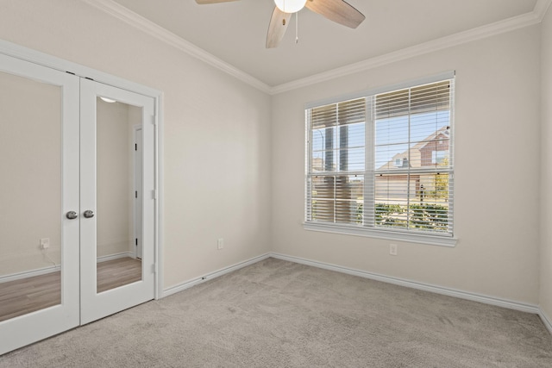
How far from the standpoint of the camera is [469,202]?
2758 millimetres

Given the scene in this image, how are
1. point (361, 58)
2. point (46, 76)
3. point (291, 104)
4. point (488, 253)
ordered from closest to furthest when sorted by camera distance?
point (46, 76)
point (488, 253)
point (361, 58)
point (291, 104)

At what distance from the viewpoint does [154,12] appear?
2.44 metres

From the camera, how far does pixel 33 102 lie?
6.54ft

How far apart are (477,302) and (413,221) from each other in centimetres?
97

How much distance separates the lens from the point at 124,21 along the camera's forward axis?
2.45 meters

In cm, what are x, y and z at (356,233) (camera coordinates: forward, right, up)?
(350, 106, -66)

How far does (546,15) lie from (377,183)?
2088 millimetres

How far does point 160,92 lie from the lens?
9.09ft

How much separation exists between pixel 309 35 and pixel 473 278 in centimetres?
304

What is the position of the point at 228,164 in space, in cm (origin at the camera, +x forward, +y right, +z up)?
(359, -64, 27)

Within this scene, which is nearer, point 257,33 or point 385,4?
point 385,4

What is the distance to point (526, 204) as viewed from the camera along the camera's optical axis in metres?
2.49

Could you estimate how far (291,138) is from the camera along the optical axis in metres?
4.09

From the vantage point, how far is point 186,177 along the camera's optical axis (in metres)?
3.04

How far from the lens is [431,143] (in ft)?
9.83

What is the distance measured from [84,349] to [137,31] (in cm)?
273

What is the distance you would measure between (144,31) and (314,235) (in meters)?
3.17

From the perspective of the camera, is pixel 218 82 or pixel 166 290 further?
pixel 218 82

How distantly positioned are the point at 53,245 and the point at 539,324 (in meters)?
4.05

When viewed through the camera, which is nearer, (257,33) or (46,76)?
(46,76)

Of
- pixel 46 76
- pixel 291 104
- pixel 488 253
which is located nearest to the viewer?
pixel 46 76

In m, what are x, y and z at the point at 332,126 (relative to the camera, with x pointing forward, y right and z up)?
(3.75, 0.79, 0.81)
